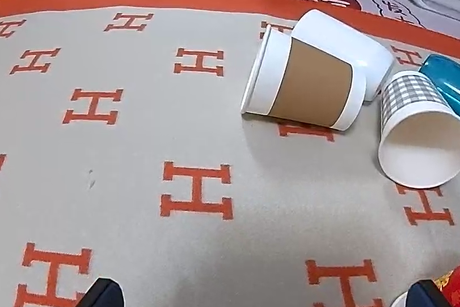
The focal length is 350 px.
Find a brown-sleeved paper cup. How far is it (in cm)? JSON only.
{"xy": [301, 83], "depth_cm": 24.1}
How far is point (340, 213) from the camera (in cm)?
23.6
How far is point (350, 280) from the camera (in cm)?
20.7
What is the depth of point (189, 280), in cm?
19.0
